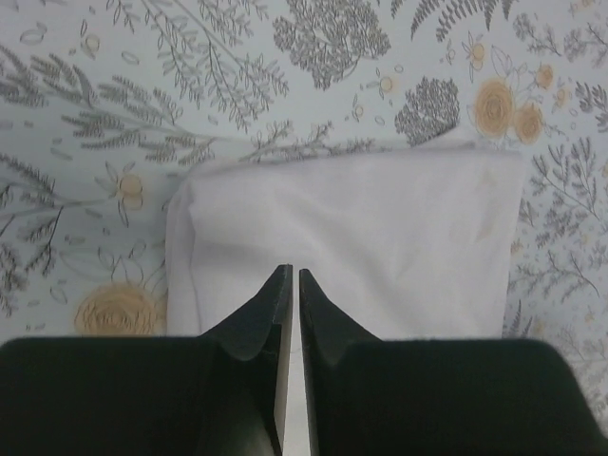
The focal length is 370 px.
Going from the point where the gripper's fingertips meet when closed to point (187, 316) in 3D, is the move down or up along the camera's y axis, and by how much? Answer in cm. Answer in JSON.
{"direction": "down", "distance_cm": 2.8}

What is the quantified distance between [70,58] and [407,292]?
22.2 centimetres

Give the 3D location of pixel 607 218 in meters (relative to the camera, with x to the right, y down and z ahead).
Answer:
(0.301, -0.013, 0.356)

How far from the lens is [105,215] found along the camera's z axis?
0.186 meters

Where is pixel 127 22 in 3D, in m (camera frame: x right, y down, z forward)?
(-0.080, -0.099, 0.174)

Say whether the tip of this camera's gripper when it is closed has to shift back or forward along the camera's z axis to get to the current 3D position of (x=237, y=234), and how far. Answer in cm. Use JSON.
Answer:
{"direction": "forward", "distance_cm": 3.8}

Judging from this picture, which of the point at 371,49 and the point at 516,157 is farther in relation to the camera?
the point at 516,157

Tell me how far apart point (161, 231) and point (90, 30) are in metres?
0.099

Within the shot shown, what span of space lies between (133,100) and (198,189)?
5.4 centimetres

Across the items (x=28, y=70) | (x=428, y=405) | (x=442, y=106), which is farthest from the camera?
(x=442, y=106)

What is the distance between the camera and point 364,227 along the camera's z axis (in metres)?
0.219

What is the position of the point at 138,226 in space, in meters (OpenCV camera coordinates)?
(-0.082, -0.003, 0.193)

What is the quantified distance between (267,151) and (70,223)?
107 mm

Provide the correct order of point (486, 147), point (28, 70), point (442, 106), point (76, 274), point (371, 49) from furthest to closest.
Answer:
point (486, 147) > point (442, 106) > point (371, 49) > point (76, 274) > point (28, 70)

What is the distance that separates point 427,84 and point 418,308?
5.86 inches

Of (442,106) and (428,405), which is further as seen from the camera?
(442,106)

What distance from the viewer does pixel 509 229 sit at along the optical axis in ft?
0.854

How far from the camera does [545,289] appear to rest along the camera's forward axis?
0.339m

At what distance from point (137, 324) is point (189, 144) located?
101mm

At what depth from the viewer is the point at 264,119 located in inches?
8.19

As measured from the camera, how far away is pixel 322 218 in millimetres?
205

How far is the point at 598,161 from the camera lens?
334 millimetres

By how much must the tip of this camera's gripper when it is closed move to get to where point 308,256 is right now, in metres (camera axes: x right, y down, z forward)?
(0.008, -0.004, 0.057)

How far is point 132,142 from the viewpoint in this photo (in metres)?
0.184

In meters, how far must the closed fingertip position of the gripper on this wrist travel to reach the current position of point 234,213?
0.053

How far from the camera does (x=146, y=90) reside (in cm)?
18.2

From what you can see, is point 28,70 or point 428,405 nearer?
point 428,405
